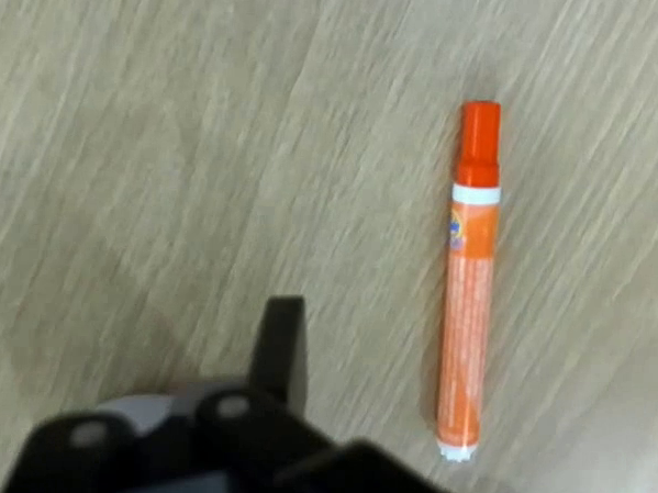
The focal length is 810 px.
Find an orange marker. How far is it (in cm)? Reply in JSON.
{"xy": [468, 309], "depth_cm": 27.8}
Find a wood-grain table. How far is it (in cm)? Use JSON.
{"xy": [99, 57], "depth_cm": 25.7}
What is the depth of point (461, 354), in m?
0.284
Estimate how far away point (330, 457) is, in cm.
9.7
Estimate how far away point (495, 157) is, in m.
0.269
